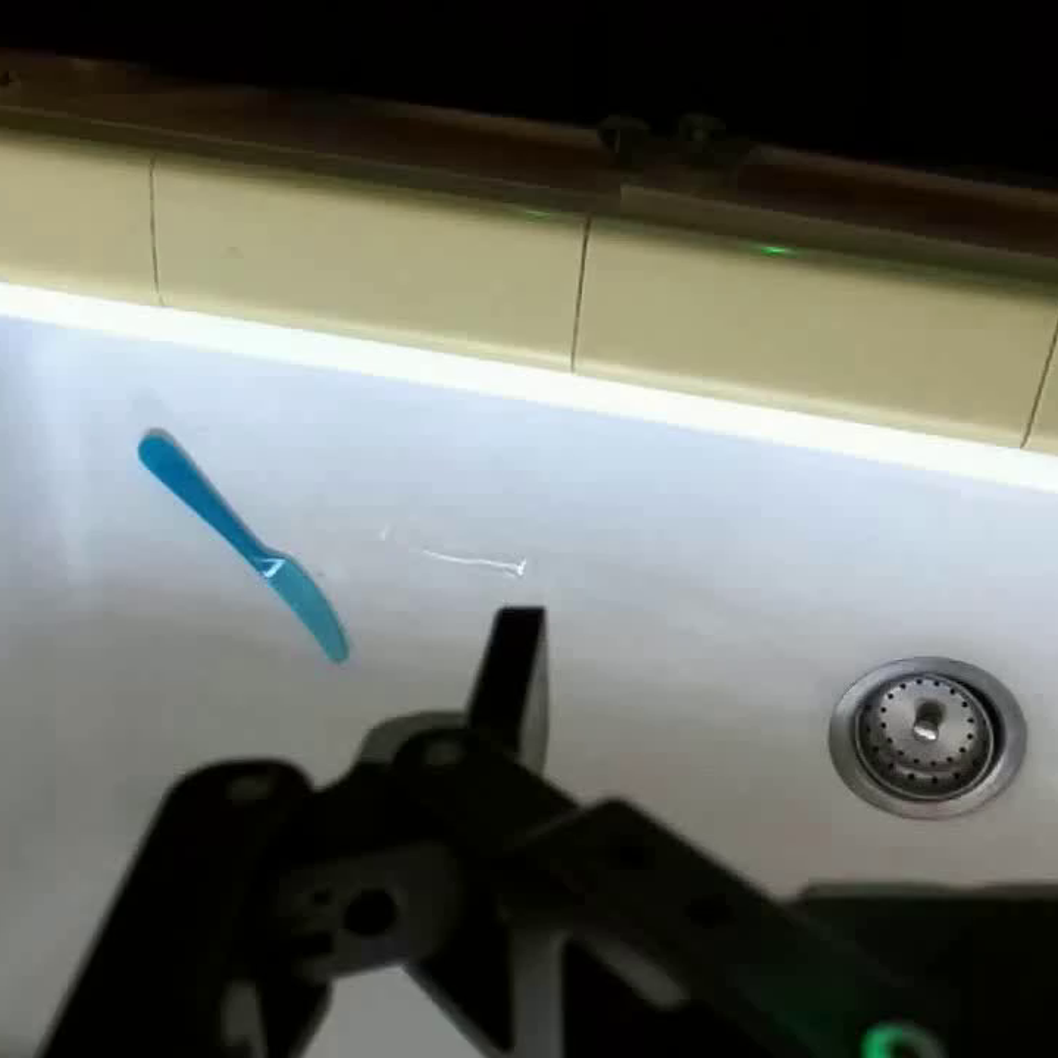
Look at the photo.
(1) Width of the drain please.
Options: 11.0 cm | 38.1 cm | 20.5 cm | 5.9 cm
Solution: 11.0 cm
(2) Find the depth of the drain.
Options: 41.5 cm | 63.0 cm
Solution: 63.0 cm
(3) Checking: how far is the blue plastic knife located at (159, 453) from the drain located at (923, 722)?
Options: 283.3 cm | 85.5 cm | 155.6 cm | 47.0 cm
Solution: 47.0 cm
